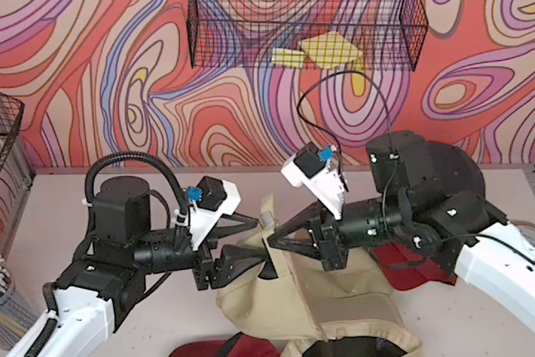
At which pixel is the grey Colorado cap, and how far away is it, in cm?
(430, 168), 60.7 cm
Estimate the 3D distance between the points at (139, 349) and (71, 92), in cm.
54.5
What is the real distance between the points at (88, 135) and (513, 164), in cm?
97.5
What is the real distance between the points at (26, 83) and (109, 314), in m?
0.709
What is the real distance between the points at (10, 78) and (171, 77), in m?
0.315
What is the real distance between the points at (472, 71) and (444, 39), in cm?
9.7
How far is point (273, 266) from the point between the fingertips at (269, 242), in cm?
3.4
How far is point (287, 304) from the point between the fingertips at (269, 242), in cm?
8.7
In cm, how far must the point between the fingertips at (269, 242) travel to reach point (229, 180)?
10.6
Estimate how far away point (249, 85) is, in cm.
110.9
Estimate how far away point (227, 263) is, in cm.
67.4
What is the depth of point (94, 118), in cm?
116.4
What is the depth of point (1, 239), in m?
1.161
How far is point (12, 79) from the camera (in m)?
1.084
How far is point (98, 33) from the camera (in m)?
1.016
